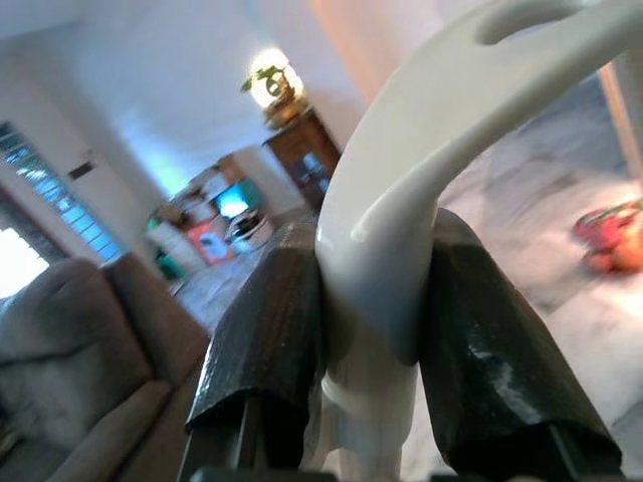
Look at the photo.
Input: Which one is deeper in the image, the point at (x=376, y=341) or the point at (x=631, y=312)?
Output: The point at (x=631, y=312).
Input: distance from camera to the point at (x=342, y=272) (millimetres)?
Output: Roughly 67 mm.
Input: Distance of the point at (x=376, y=341) relative to the point at (x=631, y=312) (millimetres)?
Output: Roughly 1222 mm.
